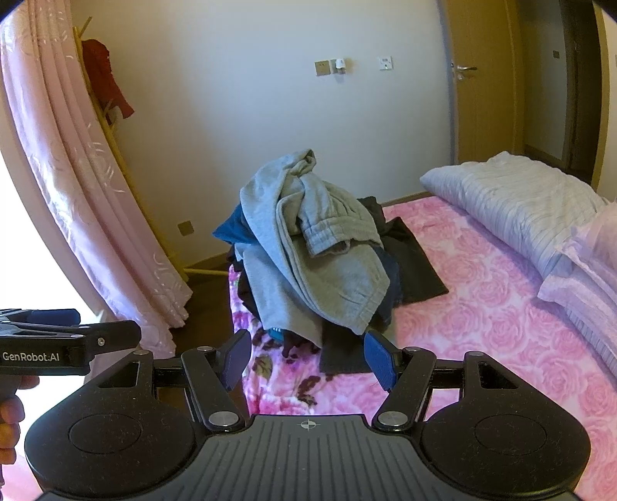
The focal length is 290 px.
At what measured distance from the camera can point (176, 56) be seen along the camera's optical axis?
3.583 ft

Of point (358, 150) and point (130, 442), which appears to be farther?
point (358, 150)

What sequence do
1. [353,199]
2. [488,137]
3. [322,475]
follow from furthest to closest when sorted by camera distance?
[488,137] → [353,199] → [322,475]

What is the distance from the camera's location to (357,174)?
1772 millimetres

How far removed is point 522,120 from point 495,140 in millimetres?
397

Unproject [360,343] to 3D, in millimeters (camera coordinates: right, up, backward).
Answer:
(100, -147, -541)

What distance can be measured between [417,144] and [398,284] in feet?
4.951

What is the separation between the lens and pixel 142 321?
114.2 centimetres

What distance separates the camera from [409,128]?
1.647m

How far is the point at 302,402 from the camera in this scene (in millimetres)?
500

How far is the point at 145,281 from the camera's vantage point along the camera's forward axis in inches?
48.33

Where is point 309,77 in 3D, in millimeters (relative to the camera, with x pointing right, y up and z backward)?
(4, 1066, -1358)

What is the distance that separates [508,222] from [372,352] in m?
0.796

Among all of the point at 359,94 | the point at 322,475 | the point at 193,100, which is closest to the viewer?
the point at 322,475

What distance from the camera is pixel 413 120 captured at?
5.306 ft

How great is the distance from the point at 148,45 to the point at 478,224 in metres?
1.747

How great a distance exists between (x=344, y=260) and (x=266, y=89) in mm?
1276

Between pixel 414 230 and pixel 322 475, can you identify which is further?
pixel 414 230

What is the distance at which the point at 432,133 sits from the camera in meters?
1.688

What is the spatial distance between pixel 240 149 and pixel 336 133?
57.3 centimetres

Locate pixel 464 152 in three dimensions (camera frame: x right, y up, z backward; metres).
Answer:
(1.106, 0.813, -1.706)

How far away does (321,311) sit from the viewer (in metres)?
0.520

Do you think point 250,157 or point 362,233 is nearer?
point 362,233
